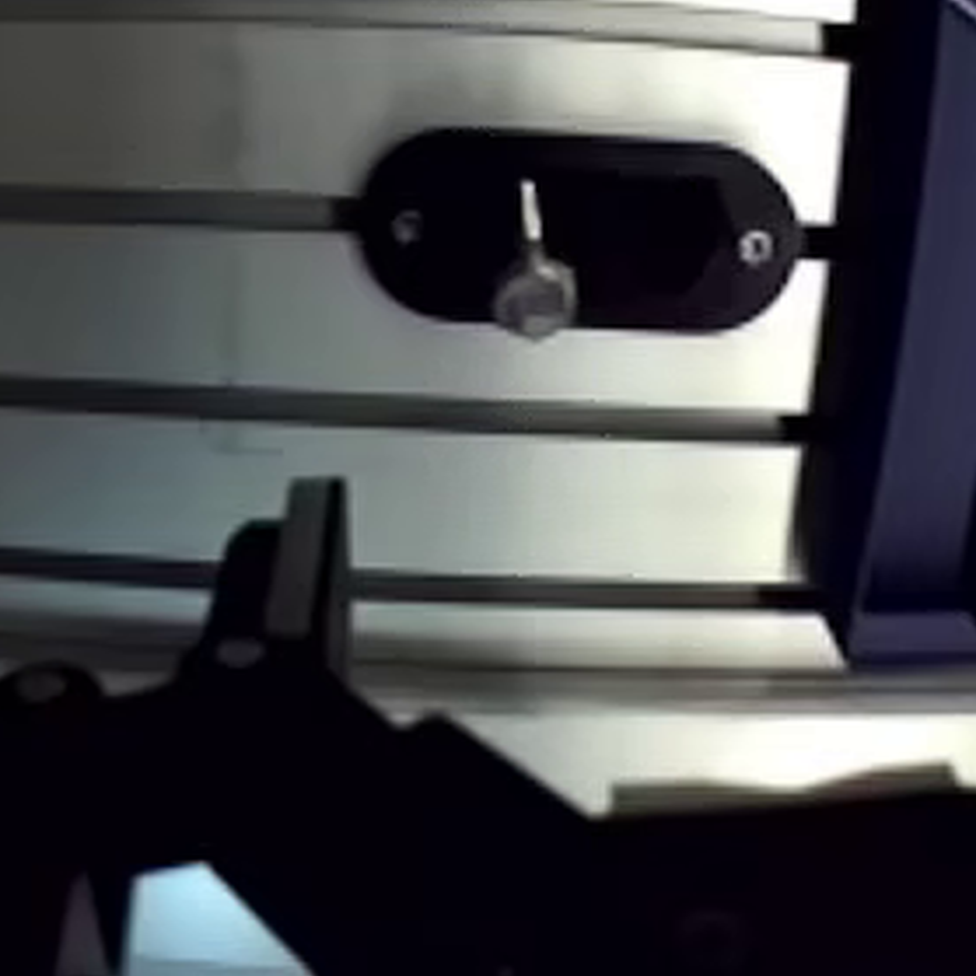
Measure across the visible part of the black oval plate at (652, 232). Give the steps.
Actual size ≈ 11.3 cm
Edge pixels: (333, 219), (801, 250)
Size in pixels = sqrt((801 - 333)^2 + (250 - 219)^2) = 469 px
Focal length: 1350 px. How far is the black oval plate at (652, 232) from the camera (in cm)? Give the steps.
Depth = focal length * actual size / size in pixels = 1350 * 11.3 / 469 = 32.5 cm
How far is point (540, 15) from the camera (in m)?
0.309
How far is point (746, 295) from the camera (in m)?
0.314
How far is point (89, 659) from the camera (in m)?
0.355
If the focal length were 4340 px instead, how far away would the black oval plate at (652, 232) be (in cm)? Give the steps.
Depth = focal length * actual size / size in pixels = 4340 * 11.3 / 469 = 104.6 cm
